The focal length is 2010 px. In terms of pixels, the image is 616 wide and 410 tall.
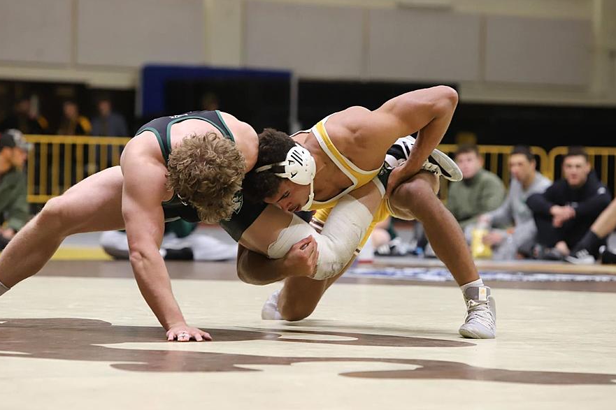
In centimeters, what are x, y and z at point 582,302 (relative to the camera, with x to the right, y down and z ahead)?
(123, 44, 901)

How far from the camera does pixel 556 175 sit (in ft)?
70.3

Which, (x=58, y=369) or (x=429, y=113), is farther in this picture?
(x=429, y=113)

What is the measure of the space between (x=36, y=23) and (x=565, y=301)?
57.2 feet

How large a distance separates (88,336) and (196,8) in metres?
20.7

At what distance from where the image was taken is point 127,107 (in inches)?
1036

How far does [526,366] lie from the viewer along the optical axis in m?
4.87

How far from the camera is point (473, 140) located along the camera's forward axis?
2718cm

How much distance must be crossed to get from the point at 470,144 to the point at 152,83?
9768mm

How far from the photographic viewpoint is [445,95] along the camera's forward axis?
21.3ft

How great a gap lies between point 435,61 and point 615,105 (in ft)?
8.63

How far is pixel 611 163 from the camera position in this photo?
2311 centimetres

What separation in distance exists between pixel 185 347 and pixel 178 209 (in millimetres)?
928

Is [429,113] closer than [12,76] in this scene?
Yes

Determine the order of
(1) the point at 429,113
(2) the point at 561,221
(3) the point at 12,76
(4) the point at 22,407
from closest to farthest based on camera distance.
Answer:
(4) the point at 22,407 → (1) the point at 429,113 → (2) the point at 561,221 → (3) the point at 12,76

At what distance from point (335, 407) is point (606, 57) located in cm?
2483

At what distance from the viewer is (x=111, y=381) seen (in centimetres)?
420

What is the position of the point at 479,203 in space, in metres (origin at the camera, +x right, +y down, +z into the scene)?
(1.44, -0.01, 16.85)

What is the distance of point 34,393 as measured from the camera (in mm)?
3910

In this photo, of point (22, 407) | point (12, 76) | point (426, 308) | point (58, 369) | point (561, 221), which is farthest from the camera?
point (12, 76)

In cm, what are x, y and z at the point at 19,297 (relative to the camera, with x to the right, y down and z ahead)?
(-121, 39, 842)

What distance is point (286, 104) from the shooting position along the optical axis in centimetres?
2642
